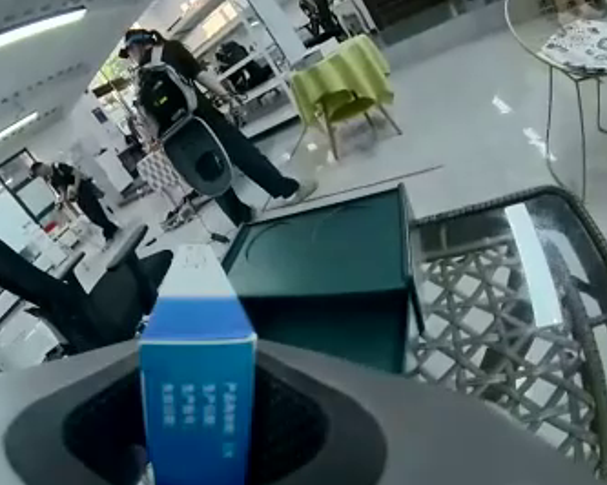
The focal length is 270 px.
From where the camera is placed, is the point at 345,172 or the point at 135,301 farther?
the point at 345,172

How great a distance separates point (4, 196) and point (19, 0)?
4449 mm

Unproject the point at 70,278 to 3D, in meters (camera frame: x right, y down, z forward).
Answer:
(-1.135, 0.225, 1.050)

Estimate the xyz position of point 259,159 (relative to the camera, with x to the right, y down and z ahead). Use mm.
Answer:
(-256, -518, 1671)

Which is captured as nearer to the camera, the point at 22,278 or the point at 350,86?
the point at 22,278

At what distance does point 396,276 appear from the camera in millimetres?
255

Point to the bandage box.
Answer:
[197,431]

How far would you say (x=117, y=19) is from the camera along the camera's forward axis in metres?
2.67

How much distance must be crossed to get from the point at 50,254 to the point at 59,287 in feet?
17.74

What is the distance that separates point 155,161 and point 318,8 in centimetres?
349.0

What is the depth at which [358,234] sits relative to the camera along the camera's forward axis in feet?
1.03

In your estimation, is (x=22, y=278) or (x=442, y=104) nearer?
(x=22, y=278)

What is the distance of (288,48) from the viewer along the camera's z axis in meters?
2.92

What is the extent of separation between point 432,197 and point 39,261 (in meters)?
6.35

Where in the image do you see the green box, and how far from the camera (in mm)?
(329,267), 301 mm

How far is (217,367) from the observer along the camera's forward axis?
7.7 cm

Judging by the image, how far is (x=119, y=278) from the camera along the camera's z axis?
1103mm

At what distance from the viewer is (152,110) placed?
48.71 inches

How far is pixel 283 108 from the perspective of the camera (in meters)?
3.51
